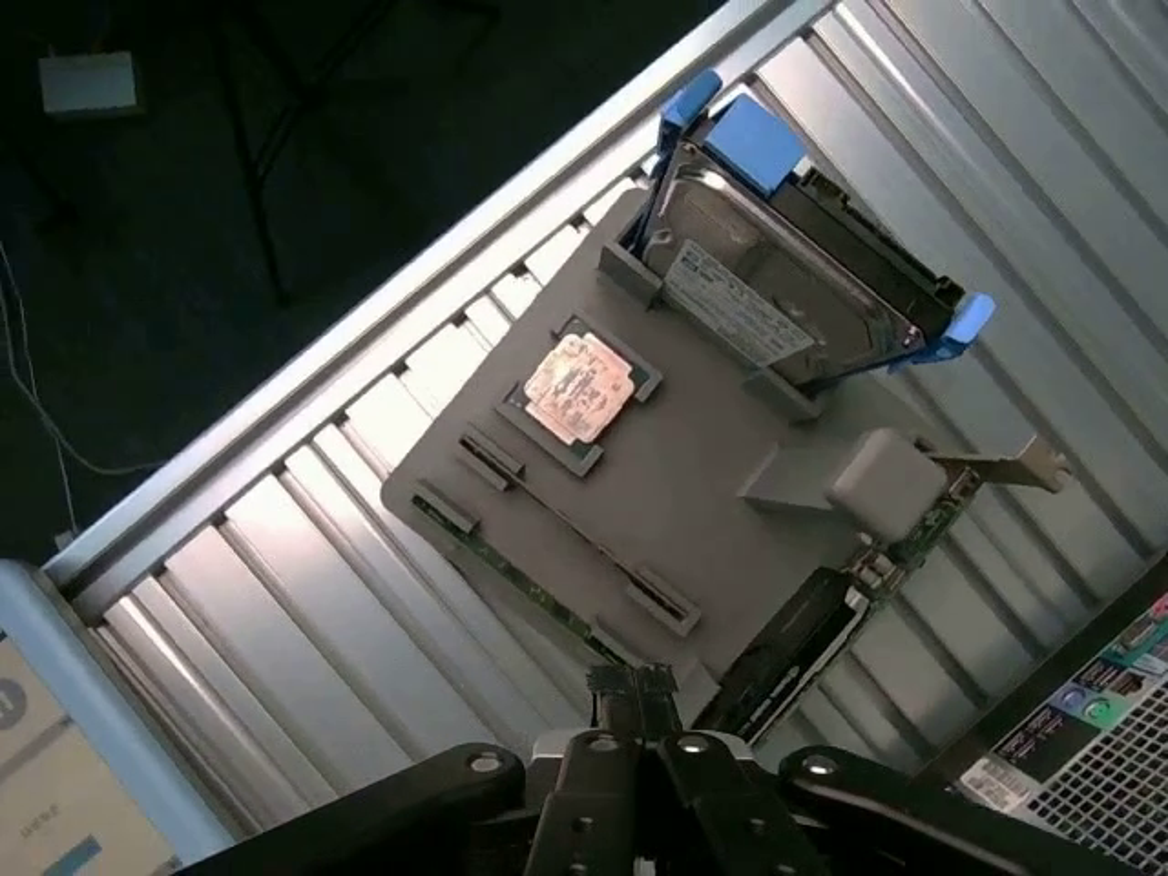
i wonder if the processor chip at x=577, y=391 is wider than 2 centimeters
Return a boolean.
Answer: true
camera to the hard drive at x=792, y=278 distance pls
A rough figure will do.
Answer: approximately 24 centimeters
